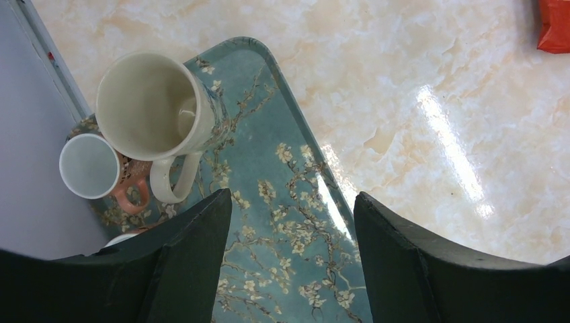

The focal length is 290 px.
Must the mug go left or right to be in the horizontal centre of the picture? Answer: Right.
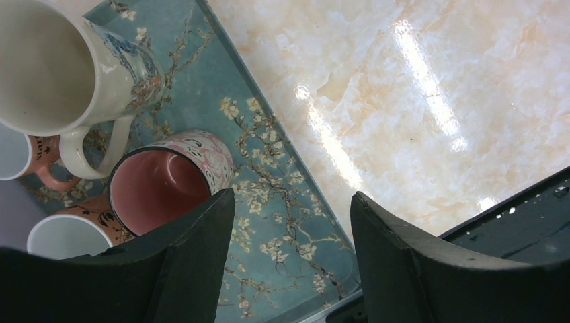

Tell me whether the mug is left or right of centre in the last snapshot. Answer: Left.
